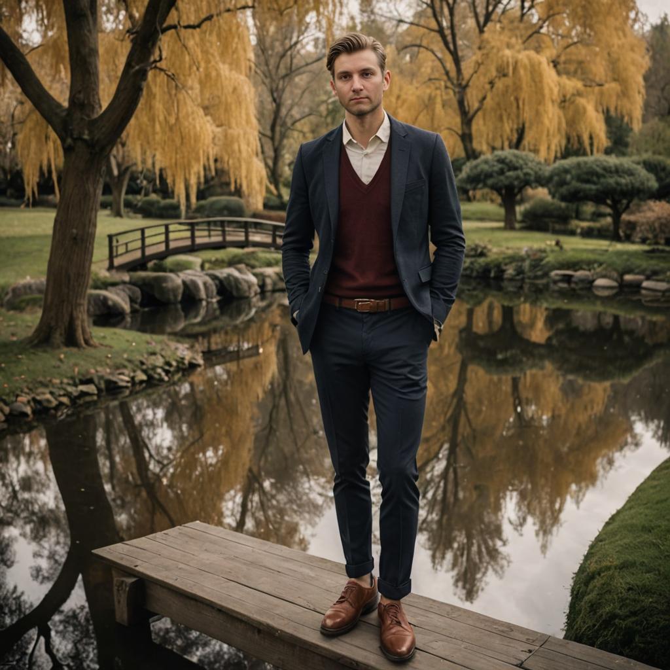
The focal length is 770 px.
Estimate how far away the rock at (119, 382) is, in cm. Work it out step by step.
Edge pixels: (104, 383), (131, 381)
Physical size: about 29.3 cm
Apparent size = sqrt((131 - 104)^2 + (383 - 381)^2) = 27 px
Distance = focal length * physical size / apparent size = 770 * 29.3 / 27 = 835.6 cm
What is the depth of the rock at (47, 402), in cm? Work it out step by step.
Edge pixels: (34, 395), (57, 405)
Physical size: about 24.8 cm
Apparent size = sqrt((57 - 34)^2 + (405 - 395)^2) = 25 px
Distance = focal length * physical size / apparent size = 770 * 24.8 / 25 = 763.8 cm
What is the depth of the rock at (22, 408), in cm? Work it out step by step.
Edge pixels: (9, 409), (32, 409)
Physical size: about 21.6 cm
Apparent size = 32 - 9 = 23 px
Distance = focal length * physical size / apparent size = 770 * 21.6 / 23 = 723.1 cm
